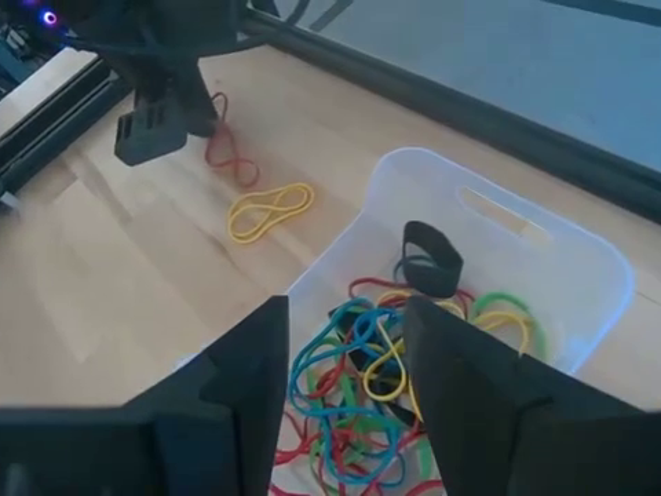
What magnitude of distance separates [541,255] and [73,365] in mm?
352

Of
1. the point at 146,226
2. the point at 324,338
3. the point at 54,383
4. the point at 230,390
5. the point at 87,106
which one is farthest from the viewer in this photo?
the point at 87,106

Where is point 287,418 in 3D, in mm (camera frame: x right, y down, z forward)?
(-27, 105, 276)

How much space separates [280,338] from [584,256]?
0.259 meters

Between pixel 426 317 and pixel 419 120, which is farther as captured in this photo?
pixel 419 120

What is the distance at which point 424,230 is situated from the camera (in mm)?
290

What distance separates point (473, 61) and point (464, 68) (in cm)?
3.4

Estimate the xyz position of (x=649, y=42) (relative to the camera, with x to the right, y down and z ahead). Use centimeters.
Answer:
(89.8, -58.1, 129.9)

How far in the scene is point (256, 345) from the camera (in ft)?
0.249

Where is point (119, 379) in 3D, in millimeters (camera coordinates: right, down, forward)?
(-158, 98, 326)

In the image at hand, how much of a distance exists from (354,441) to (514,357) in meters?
0.193

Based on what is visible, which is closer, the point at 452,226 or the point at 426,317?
the point at 426,317

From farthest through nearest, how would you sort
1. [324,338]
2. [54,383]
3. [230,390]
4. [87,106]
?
[87,106], [54,383], [324,338], [230,390]

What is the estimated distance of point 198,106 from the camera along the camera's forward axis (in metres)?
0.379

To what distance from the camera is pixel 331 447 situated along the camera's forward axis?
0.819 feet

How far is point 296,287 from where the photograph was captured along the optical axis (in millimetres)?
325

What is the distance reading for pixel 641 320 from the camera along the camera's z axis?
257mm

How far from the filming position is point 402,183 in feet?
1.134

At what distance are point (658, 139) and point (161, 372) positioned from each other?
1247 millimetres

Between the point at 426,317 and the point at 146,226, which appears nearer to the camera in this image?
the point at 426,317

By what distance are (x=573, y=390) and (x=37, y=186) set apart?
0.541 m

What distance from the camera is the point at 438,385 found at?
0.287ft

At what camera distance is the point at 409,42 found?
1556 millimetres
